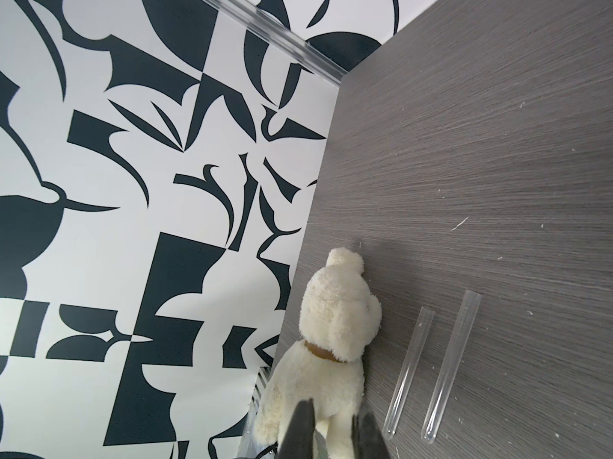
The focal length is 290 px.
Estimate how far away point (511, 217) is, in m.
0.277
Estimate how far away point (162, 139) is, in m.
0.579
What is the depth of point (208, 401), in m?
0.677
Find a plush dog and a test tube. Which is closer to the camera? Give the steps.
Plush dog: pixel (317, 372), depth ~ 35.1 cm
Test tube: pixel (471, 300), depth ~ 29.1 cm
Depths: 29.1 < 35.1
Closer to the camera: test tube
